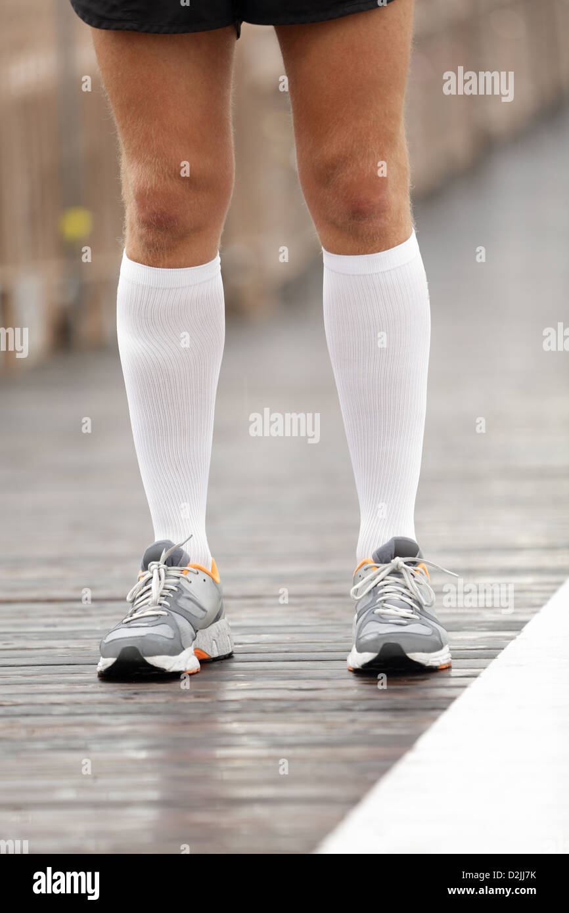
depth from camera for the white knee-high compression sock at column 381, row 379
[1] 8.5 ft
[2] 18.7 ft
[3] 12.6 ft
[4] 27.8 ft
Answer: [1]
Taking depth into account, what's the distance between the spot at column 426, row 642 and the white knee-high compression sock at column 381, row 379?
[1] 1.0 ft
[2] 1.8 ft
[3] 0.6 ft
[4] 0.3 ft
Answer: [1]
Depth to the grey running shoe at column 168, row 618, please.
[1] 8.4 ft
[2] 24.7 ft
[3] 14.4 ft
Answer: [1]
